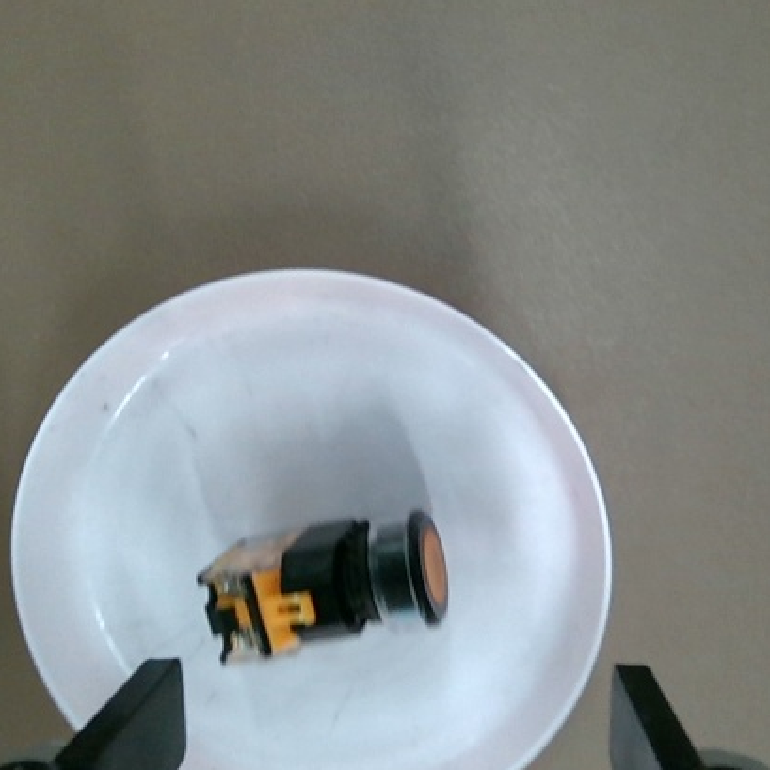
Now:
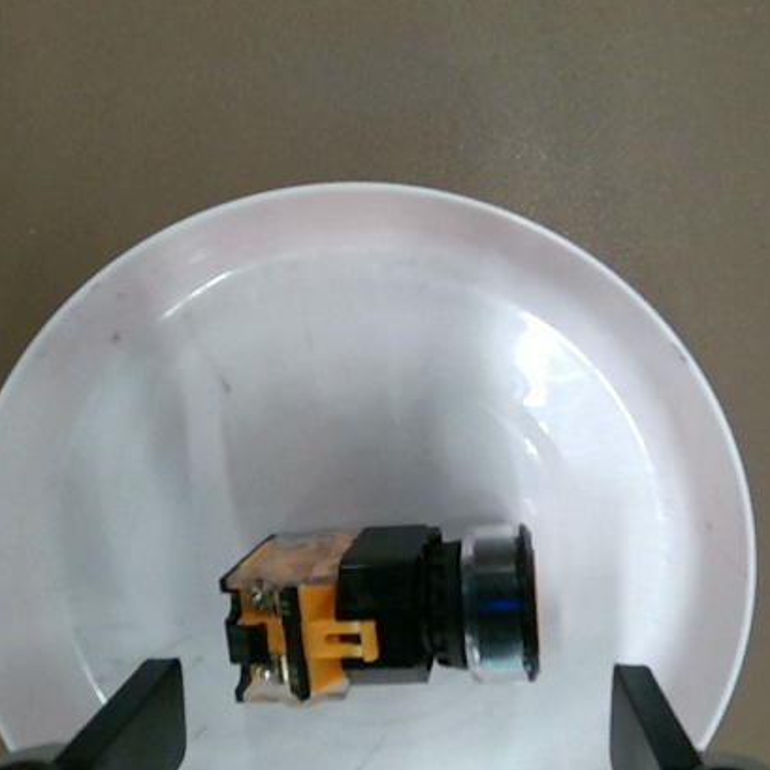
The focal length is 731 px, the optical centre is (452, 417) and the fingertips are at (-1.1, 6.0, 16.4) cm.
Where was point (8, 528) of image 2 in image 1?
[46, 556]
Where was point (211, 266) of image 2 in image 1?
[168, 345]
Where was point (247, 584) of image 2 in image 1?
[218, 578]
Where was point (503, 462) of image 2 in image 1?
[411, 461]
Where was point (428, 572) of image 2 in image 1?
[346, 553]
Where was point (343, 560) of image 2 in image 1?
[285, 551]
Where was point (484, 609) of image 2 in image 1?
[385, 576]
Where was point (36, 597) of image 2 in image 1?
[74, 606]
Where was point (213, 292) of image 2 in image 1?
[172, 364]
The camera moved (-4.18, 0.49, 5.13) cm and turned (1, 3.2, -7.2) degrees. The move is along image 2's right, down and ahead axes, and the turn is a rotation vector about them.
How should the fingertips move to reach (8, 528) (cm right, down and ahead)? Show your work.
Same point in image 1: (46, 556)
Lens distortion: small
Corrected for the turn = (46, 556) rotated by (-1, -3.2, 7.2) degrees = (-26, 518)
Parallax in x = -26 - 8 = -34 px
Pixels from centre = -26 - 452 = -478 px
Depth = (focal length · move right - pixels from centre · move ahead) / parallax = (731 · (-4.18) - (-478) · 5.13) / (-34) = (-3055.58 - (-2452.14)) / (-34) = -603.44 / (-34) = 17.7 cm
Right of the camera ≈ -10.9 cm
Down from the camera ≈ 2.8 cm
From the fingertips = (right, down, depth) - fingertips = (-10.9, 2.8, 17.7) - (-1.1, 6.0, 16.4) = (-9.8, -3.2, 1.3) cm
If I closed now, would that point be between the fingertips? no
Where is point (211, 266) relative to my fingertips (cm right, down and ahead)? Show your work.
Same point in image 1: (168, 345)
Lens distortion: small
Corrected for the turn = (168, 345) rotated by (-1, -3.2, 7.2) degrees = (131, 318)
Parallax in x = 131 - 211 = -80 px
Pixels from centre = 131 - 452 = -321 px
Depth = (focal length · move right - pixels from centre · move ahead) / parallax = (731 · (-4.18) - (-321) · 5.13) / (-80) = (-3055.58 - (-1646.73)) / (-80) = -1408.85 / (-80) = 17.6 cm
Right of the camera = (x - centre x) · depth / focal length = (211 - 452) · 17.6 / 731 = -5.8 cm
Down from the camera = (y - centre y) · depth / focal length = (266 - 417) · 17.6 / 731 = -3.6 cm
From the fingertips = (right, down, depth) - fingertips = (-5.8, -3.6, 17.6) - (-1.1, 6.0, 16.4) = (-4.7, -9.6, 1.2) cm
If I closed now, would that point be between the fingertips? no
